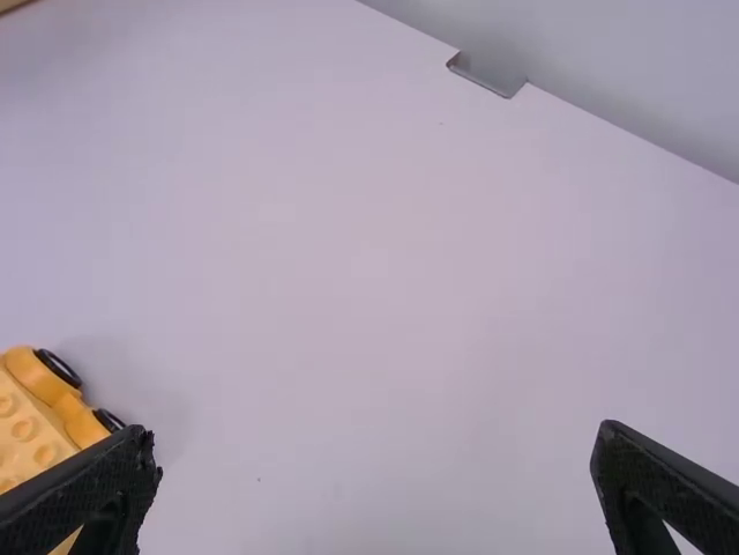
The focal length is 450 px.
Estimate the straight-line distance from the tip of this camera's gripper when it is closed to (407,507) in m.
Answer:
0.139

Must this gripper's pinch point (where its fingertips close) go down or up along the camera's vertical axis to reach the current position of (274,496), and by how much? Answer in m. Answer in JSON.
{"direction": "down", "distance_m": 0.066}

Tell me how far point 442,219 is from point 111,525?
253mm

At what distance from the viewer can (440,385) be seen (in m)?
0.244

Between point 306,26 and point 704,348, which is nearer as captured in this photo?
point 704,348

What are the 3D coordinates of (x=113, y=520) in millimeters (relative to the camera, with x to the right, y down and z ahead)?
(-47, 44, 83)

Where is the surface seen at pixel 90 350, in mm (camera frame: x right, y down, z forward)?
(-152, 37, 244)

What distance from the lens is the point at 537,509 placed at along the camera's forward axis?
215 mm

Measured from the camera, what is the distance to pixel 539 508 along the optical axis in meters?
0.216

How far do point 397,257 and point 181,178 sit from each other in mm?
157

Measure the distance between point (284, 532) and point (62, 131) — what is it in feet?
1.022

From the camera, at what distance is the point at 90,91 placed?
345 mm

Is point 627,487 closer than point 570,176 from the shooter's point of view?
Yes

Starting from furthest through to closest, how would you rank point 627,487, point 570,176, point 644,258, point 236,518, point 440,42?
point 440,42
point 570,176
point 644,258
point 236,518
point 627,487

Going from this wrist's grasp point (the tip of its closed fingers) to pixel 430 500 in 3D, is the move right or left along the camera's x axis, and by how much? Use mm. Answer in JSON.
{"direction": "right", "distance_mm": 28}

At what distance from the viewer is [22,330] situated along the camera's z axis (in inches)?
9.77

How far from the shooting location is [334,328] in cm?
25.7

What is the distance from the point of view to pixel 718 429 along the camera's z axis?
238 mm

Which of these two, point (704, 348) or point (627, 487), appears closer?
point (627, 487)

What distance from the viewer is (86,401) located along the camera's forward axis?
231 millimetres

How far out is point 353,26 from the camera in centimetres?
40.5

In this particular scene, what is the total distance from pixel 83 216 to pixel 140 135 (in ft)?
0.249

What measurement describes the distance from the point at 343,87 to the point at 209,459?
28.7cm

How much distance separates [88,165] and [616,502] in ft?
1.149

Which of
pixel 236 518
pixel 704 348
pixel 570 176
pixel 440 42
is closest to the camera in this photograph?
pixel 236 518

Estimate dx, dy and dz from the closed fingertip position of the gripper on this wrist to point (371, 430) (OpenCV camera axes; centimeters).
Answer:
(-0.1, 4.0, 13.5)

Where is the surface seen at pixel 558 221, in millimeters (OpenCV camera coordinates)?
(126, -41, 304)
